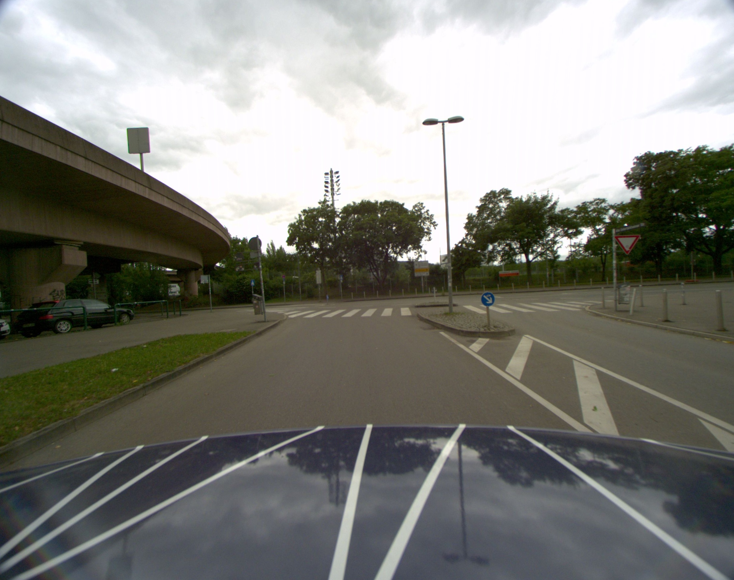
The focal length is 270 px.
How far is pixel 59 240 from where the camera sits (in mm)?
15334

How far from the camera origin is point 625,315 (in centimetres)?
995

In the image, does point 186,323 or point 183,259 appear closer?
point 186,323

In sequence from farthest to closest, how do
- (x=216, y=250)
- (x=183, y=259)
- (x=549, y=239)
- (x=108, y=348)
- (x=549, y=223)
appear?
(x=216, y=250) → (x=549, y=239) → (x=549, y=223) → (x=183, y=259) → (x=108, y=348)

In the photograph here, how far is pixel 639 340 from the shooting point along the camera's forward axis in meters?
6.53

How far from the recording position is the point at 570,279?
37500mm

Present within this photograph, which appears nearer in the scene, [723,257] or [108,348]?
[108,348]

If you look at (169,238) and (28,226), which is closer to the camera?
(28,226)

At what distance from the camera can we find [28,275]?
14987mm

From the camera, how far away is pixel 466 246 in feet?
116

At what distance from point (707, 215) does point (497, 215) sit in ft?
69.4

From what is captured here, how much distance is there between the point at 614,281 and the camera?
32.7 metres

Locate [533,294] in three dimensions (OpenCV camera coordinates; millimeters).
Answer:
(15380, 421, 25146)

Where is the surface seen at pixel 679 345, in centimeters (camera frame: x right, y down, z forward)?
(686, 122, 595)

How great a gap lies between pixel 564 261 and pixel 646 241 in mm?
10473

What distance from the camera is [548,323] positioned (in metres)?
9.51

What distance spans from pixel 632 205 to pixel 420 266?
29.4m

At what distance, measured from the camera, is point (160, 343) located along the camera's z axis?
7879 millimetres

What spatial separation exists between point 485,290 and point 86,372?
35.5m

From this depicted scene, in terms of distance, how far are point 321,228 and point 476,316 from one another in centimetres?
2936

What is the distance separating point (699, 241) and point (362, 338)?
45435mm

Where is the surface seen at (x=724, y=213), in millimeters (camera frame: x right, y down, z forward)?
(39040, -8373, 29347)

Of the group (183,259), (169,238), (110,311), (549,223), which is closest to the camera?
(110,311)
